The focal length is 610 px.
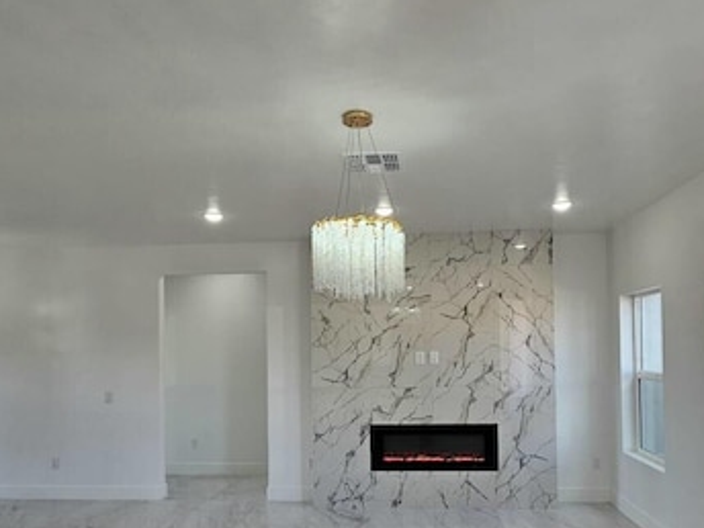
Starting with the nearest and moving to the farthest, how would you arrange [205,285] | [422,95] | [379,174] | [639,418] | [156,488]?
[422,95]
[379,174]
[639,418]
[156,488]
[205,285]

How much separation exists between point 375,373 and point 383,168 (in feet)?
9.00

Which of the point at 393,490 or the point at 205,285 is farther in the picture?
the point at 205,285

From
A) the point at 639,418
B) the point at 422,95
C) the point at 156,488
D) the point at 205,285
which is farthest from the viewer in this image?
the point at 205,285

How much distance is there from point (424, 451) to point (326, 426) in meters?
1.02

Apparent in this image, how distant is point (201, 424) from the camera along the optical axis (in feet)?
25.8

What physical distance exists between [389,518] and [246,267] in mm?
2959

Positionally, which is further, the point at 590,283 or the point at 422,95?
the point at 590,283

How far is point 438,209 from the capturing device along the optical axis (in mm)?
5087

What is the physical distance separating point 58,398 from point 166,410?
1.57 meters

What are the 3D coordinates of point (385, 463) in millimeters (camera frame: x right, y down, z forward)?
(340, 2006, 5897)

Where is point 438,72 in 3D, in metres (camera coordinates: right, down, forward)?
(0.36, -0.75, 2.59)

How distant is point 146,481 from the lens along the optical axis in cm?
641

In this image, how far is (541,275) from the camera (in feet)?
19.7

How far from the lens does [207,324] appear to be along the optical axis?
26.5 feet

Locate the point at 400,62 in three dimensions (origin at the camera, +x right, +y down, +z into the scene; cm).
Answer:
(19, -76, 251)

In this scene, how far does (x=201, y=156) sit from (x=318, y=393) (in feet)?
10.2

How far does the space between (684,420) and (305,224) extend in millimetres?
3458

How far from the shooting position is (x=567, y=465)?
5.77m

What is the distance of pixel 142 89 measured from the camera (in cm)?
281

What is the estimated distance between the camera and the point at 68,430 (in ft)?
21.7

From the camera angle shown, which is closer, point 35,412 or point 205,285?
point 35,412

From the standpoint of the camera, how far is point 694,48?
2377mm
